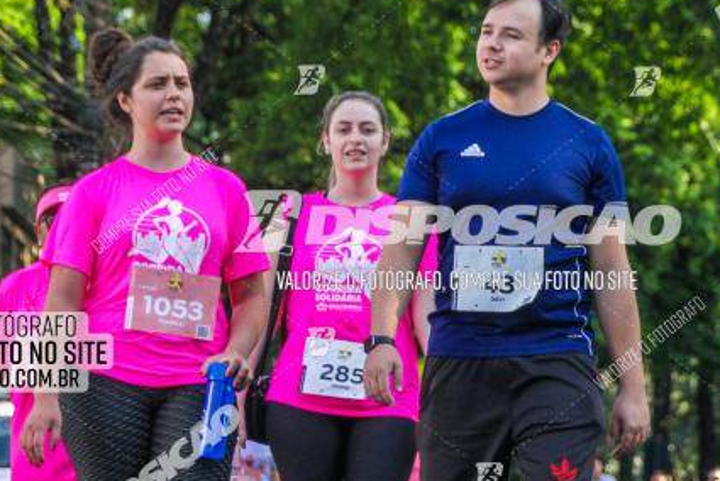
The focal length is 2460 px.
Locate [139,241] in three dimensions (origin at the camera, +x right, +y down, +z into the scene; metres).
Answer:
(-0.63, 0.00, 7.02)

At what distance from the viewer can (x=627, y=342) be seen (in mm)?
6947

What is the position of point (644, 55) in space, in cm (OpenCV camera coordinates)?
(313, -204, 2697)

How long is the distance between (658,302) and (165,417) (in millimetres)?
32903

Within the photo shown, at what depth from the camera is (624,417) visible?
22.5 ft

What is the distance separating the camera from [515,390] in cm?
686

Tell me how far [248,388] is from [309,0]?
20.0 meters

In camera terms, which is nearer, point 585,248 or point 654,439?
point 585,248

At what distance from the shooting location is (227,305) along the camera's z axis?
24.2 ft

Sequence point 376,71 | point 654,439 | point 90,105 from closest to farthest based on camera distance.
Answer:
point 90,105 → point 376,71 → point 654,439

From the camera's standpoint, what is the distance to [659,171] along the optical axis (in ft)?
105

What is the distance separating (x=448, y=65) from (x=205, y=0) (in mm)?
2952

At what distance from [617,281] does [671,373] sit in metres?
39.6

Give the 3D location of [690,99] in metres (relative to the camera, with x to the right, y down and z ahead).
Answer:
(3.76, -1.61, 27.85)

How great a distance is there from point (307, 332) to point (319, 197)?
50cm

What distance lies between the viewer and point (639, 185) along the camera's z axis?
3199 centimetres

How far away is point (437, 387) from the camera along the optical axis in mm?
6983

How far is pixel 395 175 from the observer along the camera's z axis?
29221 mm

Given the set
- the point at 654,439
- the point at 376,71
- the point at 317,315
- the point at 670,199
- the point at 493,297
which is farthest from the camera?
the point at 654,439

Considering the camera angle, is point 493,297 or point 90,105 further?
point 90,105

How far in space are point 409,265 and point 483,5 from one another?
780 inches

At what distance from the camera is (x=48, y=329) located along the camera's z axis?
7266 mm

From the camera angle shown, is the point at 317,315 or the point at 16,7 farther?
the point at 16,7
